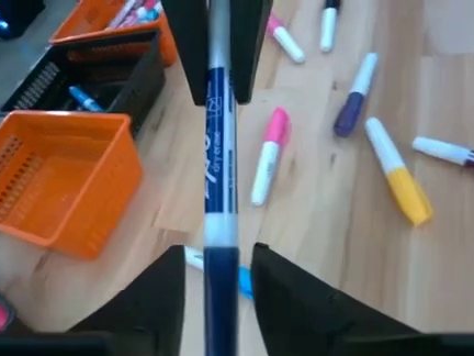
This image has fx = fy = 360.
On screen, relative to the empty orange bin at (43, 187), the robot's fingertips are lower.
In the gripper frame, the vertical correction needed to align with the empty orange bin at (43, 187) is 2.0in down.
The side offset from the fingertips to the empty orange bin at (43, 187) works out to 6.0in left.
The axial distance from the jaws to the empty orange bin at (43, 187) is 9.1in.
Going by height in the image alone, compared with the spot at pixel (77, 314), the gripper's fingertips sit higher.
